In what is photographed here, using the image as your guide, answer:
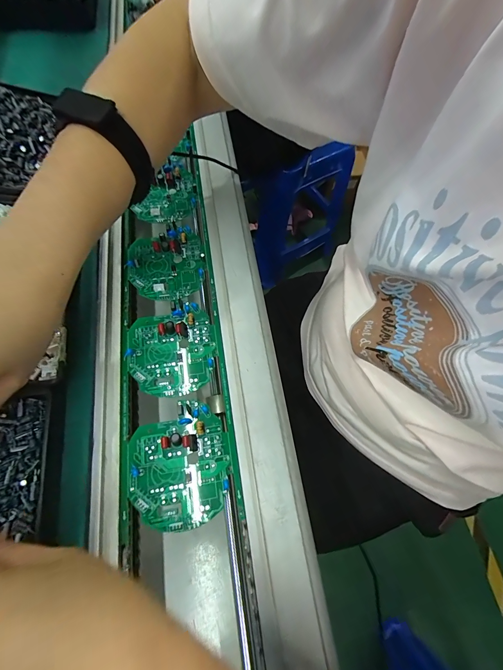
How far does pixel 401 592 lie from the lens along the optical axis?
864 millimetres

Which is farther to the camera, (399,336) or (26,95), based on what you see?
(26,95)

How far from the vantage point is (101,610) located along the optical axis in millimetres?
117

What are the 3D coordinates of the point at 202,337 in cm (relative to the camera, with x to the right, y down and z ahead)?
(-5.0, 0.2, 29.7)

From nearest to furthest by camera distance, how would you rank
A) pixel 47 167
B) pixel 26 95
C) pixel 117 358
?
pixel 47 167, pixel 117 358, pixel 26 95

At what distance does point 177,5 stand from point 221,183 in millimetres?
156

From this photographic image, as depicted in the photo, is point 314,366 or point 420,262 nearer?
point 420,262

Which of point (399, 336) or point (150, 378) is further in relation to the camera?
point (150, 378)

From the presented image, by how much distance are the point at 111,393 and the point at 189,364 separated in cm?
7.3

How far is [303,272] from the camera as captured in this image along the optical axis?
1.241 meters

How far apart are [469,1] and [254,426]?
30.3 centimetres

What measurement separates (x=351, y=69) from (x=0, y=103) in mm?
363

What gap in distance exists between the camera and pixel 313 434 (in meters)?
0.522

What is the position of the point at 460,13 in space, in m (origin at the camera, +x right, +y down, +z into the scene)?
(0.118, -0.182, 0.168)

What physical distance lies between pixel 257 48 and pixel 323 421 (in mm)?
495

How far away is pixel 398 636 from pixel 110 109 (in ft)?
3.977

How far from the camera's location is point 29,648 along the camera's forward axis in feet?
0.337

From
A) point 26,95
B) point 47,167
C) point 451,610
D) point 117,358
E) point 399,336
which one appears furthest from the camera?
point 451,610

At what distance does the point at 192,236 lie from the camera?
34.5 centimetres

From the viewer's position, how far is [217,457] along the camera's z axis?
0.254 m

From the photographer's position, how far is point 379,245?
0.811 ft

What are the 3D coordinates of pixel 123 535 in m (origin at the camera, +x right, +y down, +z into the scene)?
(-0.099, 0.154, 0.227)

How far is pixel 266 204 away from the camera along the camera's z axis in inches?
32.20
